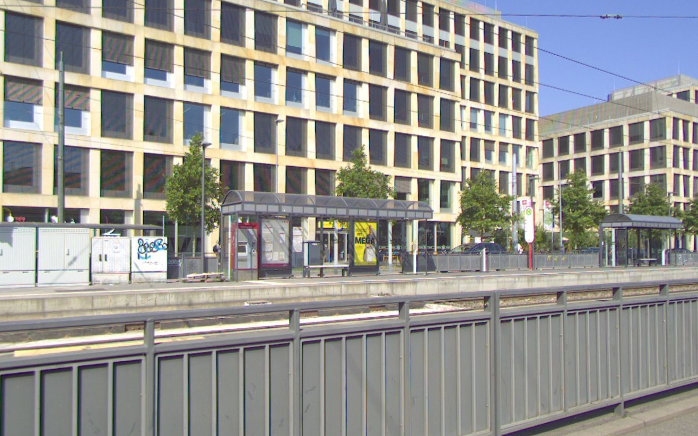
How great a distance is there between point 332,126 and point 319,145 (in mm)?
2064

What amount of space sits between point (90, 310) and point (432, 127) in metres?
41.6

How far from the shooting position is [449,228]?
50820 millimetres

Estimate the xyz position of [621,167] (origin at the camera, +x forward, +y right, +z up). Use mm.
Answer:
(80046, 39285, 6998)

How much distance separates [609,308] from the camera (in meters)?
9.48

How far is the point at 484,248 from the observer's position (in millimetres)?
24450

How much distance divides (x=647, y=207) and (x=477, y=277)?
1847 inches

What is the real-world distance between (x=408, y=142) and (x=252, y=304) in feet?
121

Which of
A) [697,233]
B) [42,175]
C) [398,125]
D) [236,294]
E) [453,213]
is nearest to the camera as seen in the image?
[236,294]

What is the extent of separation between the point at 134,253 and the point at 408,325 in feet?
37.8

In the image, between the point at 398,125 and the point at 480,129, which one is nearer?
the point at 398,125

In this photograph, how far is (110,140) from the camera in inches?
1277

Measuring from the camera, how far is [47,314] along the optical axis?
11.0 meters

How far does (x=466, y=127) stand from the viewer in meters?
68.3

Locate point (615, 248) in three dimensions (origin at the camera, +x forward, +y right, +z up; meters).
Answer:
(32.85, 15.84, -1.78)

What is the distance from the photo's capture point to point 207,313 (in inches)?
473

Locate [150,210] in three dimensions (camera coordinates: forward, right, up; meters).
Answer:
(40.04, -15.65, 0.55)

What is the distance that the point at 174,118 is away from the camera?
3509 cm

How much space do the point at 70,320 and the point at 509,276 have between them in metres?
15.5

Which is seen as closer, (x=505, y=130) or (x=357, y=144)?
(x=357, y=144)

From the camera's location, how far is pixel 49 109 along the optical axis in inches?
1199

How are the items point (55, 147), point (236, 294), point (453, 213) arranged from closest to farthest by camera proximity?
point (236, 294) < point (55, 147) < point (453, 213)
